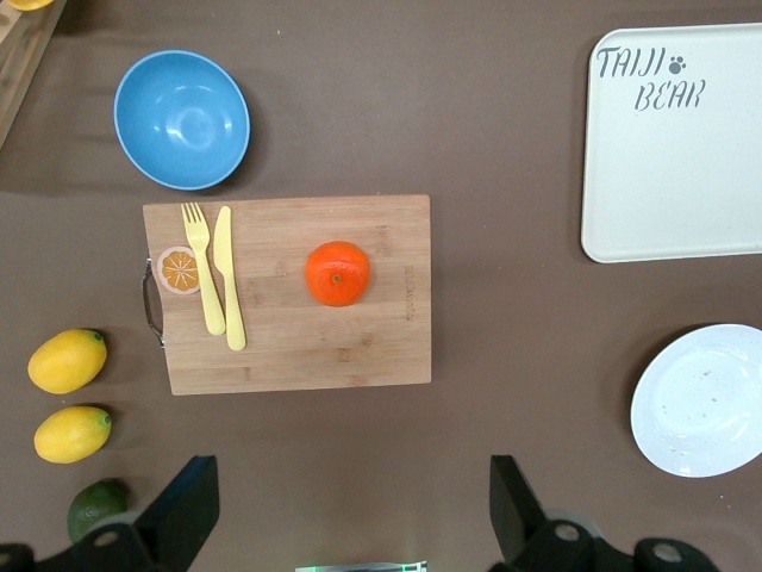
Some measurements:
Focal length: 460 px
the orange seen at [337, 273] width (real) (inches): 2.7
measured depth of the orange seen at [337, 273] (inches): 19.4
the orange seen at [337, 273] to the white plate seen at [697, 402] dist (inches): 21.0
